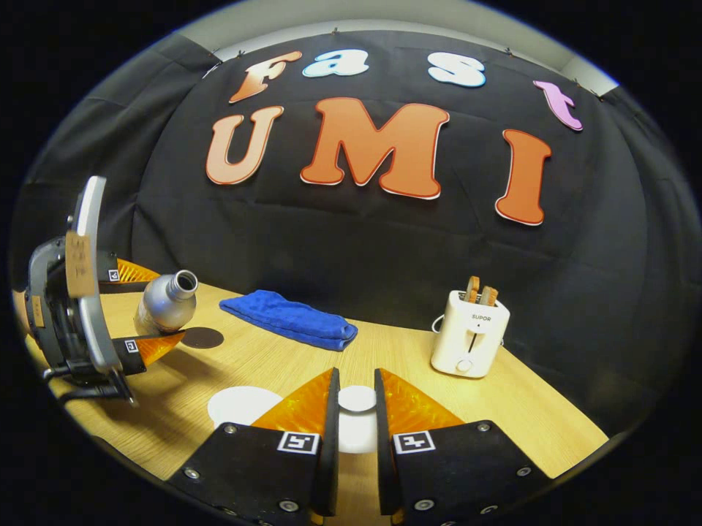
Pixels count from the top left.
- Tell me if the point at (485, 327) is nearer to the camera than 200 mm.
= no
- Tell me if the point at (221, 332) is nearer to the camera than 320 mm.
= no
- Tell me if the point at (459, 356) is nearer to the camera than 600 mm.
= yes
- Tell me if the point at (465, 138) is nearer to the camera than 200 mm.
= no
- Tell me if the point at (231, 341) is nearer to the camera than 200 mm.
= no
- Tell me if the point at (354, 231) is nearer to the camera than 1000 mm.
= yes
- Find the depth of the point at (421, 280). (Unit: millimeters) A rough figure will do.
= 601
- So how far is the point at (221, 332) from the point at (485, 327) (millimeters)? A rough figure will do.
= 539
